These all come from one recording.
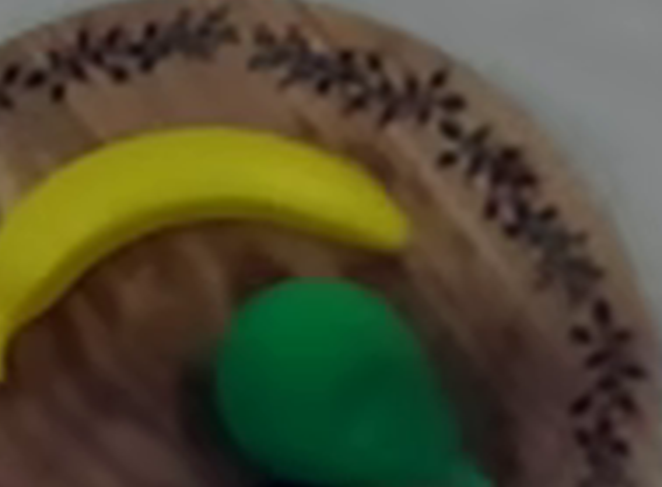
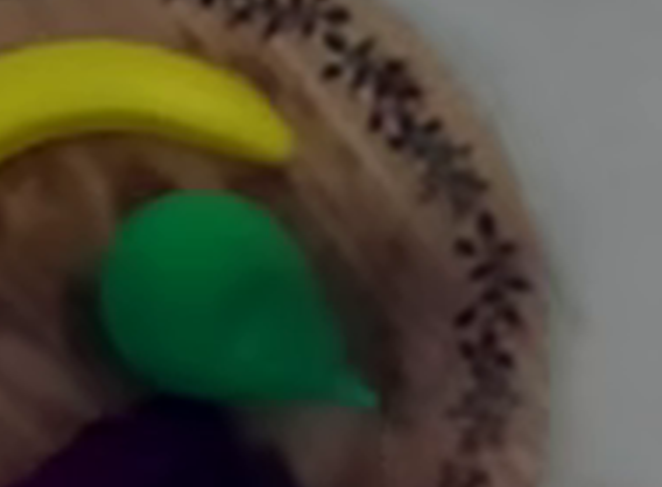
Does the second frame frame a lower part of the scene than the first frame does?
Yes.

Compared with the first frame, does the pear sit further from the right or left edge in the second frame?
Right.

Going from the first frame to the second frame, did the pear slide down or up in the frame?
Up.

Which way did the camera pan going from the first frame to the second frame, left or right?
Right.

